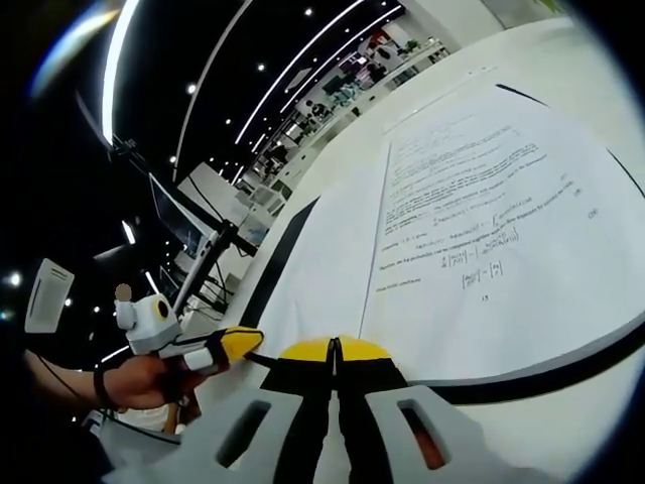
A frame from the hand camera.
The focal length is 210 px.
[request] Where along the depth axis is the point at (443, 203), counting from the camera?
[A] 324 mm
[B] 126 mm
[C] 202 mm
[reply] B
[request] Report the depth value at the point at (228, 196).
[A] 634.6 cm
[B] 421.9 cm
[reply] B
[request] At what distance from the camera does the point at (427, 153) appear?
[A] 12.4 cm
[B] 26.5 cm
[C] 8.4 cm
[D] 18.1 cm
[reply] D
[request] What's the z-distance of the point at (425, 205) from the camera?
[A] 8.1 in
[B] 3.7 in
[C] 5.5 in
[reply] C
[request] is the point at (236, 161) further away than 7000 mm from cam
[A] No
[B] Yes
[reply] A
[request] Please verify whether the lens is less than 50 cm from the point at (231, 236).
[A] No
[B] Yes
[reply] A
